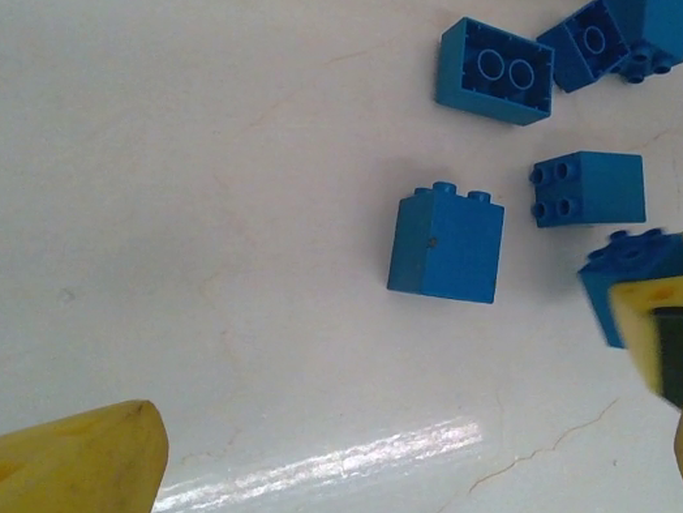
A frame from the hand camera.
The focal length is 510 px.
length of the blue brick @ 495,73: 5.1 cm
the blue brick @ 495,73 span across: 3.5 cm
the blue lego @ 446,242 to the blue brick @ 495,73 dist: 8.0 cm
